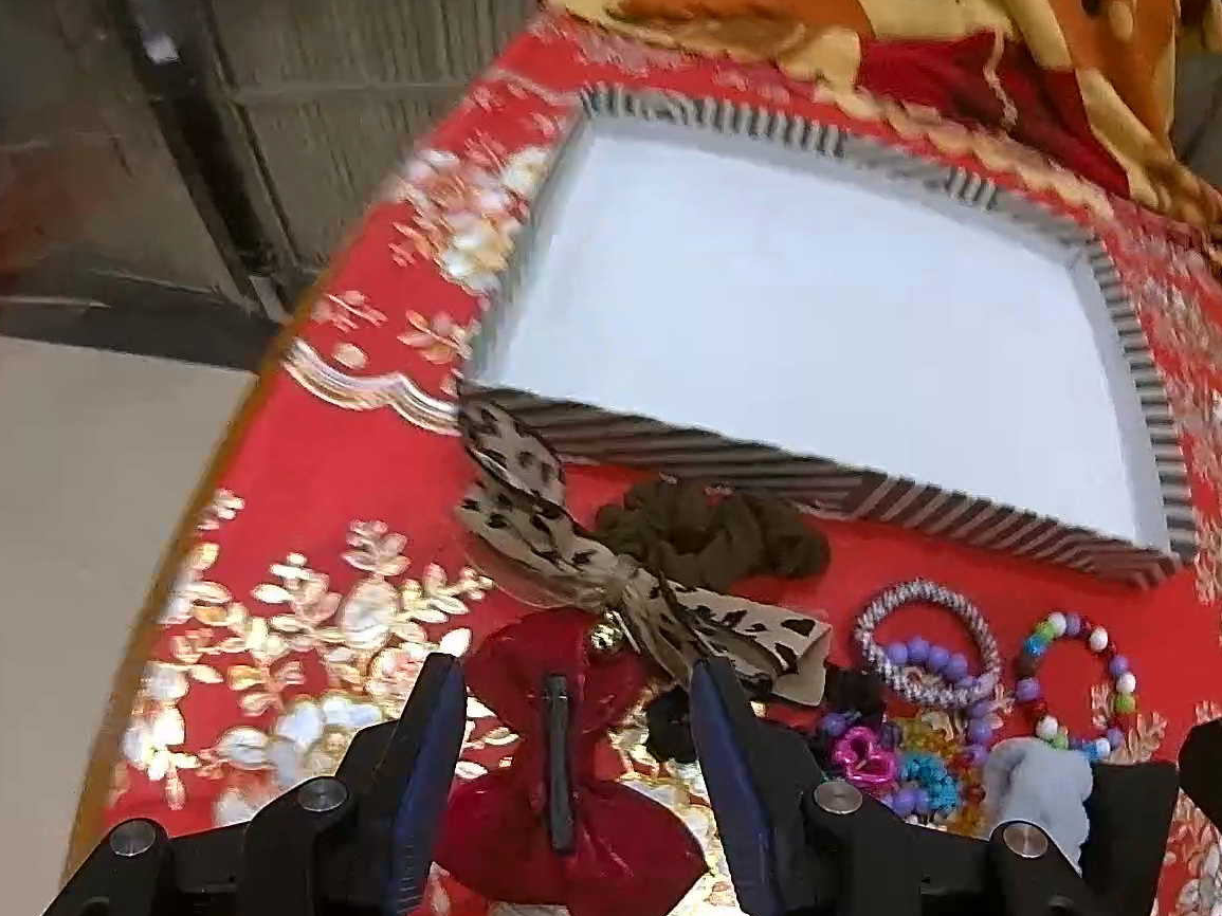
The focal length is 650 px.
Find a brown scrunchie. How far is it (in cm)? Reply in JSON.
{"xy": [703, 542], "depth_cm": 20.2}
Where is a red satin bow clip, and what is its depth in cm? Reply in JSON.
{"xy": [626, 866], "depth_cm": 17.3}
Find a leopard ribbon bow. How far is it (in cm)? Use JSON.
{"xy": [515, 504], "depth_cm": 20.3}
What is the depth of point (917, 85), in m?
0.372
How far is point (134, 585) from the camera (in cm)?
107.2
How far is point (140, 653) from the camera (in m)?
0.205
